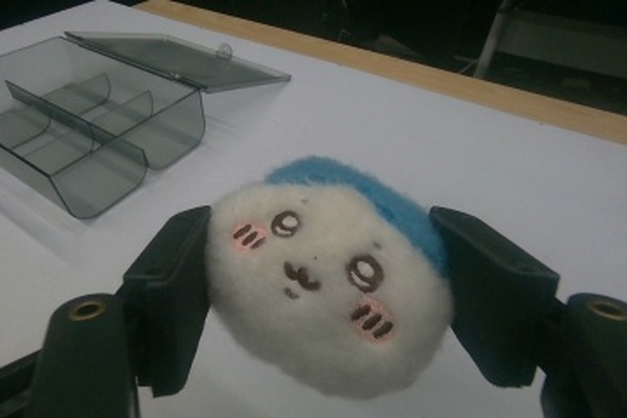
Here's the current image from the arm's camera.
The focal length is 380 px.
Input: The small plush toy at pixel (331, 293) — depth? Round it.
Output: 3 in.
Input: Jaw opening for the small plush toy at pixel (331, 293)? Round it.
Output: 2 in.
